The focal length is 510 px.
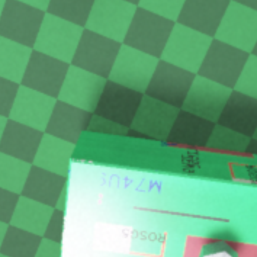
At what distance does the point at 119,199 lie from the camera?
17.6cm

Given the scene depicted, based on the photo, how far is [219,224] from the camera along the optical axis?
6.97 inches

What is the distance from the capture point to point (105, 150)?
0.182 meters

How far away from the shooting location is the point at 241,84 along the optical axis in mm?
186

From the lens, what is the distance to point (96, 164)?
172mm

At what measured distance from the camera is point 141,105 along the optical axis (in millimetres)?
191
